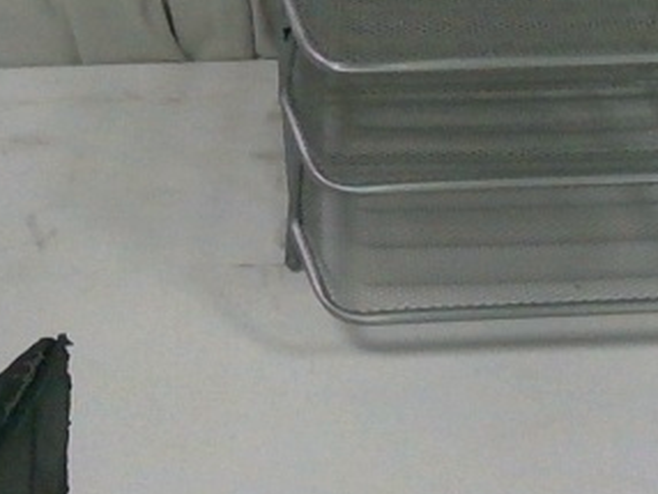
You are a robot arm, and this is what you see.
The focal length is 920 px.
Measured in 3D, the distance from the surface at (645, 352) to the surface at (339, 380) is 6.2 inches.
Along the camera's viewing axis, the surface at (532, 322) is 19.5 inches out.
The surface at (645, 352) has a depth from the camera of 18.8 inches.
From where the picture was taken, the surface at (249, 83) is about 27.9 inches away.
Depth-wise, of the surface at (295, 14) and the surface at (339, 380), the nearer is the surface at (295, 14).
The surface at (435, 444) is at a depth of 17.1 inches.
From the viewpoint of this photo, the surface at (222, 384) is 18.5 inches away.
